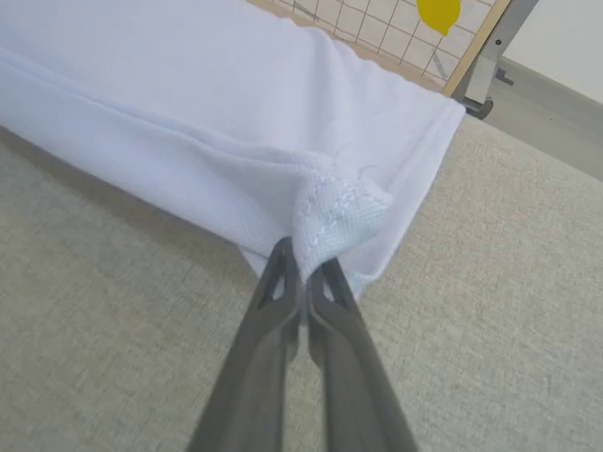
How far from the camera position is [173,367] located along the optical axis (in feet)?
0.50

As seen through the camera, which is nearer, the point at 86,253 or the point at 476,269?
the point at 86,253

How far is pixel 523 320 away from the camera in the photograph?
197 millimetres

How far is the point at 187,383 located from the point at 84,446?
1.56 inches

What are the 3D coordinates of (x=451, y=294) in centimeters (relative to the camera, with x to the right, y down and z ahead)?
(7.3, 3.3, 19.5)

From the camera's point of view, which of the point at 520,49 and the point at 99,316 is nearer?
the point at 99,316

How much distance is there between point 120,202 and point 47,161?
4.4 cm

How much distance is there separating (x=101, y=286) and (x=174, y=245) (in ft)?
0.11

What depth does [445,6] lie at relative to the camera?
0.66 meters

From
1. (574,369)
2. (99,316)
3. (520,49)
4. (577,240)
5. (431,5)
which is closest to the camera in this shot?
(99,316)

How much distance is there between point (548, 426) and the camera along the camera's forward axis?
17.2 cm

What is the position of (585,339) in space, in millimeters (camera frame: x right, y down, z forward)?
(141, 57, 199)

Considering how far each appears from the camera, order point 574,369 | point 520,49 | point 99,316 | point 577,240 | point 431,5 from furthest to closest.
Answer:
1. point 520,49
2. point 431,5
3. point 577,240
4. point 574,369
5. point 99,316

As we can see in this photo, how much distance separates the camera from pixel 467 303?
0.19 meters

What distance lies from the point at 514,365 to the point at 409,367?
0.05 meters

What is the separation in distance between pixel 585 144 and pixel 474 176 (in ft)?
2.58

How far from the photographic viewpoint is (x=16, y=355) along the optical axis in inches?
5.64

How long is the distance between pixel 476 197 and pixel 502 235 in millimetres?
27

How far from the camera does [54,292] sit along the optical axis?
0.514 ft

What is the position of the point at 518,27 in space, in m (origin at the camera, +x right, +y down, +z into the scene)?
(0.427, -0.390, 0.763)

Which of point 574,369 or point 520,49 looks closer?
point 574,369

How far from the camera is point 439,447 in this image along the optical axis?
159 millimetres

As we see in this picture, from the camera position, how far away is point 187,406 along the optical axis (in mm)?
147
